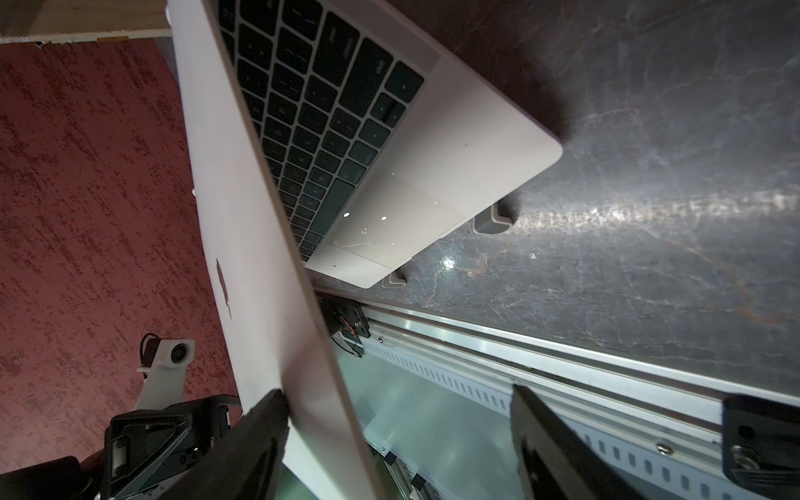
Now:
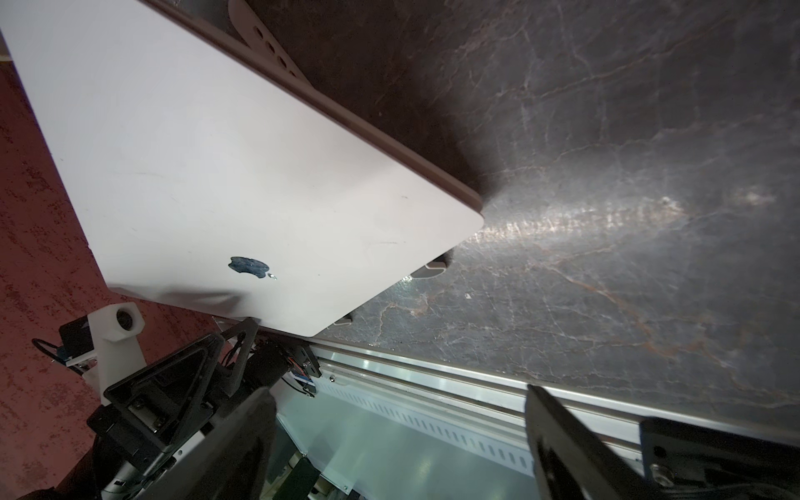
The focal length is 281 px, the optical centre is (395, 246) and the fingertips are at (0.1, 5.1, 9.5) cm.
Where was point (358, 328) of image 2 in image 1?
[412, 290]
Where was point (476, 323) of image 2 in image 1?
[538, 285]
